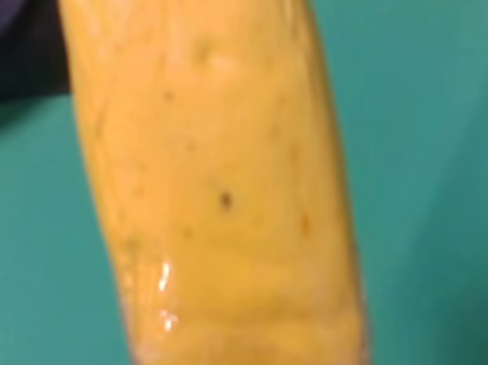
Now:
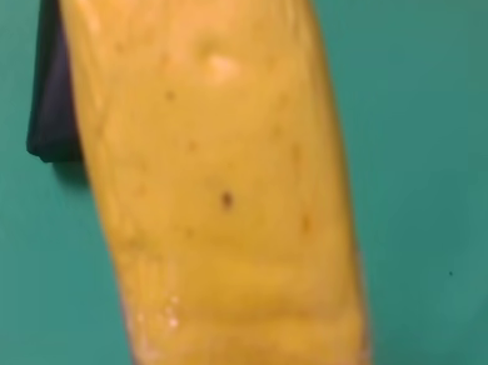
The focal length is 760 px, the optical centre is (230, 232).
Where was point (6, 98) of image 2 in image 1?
out of view
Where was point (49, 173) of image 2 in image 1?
out of view
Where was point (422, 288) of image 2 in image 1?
[368, 182]
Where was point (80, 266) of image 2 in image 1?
[1, 224]
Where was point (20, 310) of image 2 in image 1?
out of view
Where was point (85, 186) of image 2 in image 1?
out of view
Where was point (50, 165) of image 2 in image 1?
out of view
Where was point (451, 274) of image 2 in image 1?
[398, 160]
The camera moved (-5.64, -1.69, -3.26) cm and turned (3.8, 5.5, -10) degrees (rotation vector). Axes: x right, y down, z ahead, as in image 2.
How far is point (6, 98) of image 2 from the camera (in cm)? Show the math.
Match in image 1: out of view, so can't triangulate
Estimated depth ≈ 33.1 cm
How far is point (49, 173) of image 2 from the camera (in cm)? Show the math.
Match in image 1: out of view, so can't triangulate
Estimated depth ≈ 33.1 cm
